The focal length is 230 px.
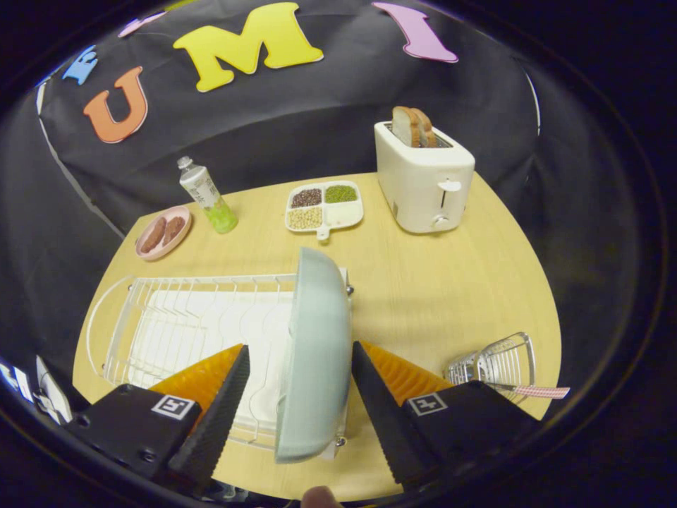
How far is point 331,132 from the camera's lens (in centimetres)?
49.0

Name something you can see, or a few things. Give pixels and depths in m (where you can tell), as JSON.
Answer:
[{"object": "white wire dish rack", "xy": [182, 317]}, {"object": "white toaster", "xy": [423, 179], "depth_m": 0.297}, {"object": "pale blue plate", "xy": [314, 353]}, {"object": "spoon", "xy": [538, 391]}, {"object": "wire basket", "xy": [496, 363]}, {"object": "pink dish", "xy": [163, 233], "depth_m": 0.494}]

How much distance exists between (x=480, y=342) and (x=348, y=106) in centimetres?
58.8

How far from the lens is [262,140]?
0.487 metres

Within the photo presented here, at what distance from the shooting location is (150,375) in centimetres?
22.3

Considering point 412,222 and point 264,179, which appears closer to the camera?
point 412,222

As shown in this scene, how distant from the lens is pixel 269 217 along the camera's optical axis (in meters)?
0.496

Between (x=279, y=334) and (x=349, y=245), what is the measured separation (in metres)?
0.212

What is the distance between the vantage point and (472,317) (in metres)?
0.280

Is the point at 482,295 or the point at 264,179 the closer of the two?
the point at 482,295

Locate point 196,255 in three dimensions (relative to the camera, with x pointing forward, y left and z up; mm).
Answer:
(432, 311, -1)

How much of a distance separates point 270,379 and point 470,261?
1.247ft

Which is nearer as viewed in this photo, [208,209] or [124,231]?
[208,209]

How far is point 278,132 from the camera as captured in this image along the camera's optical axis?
476 mm

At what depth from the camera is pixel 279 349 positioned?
27.6cm

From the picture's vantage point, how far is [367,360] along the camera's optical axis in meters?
0.120

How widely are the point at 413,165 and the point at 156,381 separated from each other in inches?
21.84

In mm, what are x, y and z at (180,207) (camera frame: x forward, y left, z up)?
(529, 448, 160)
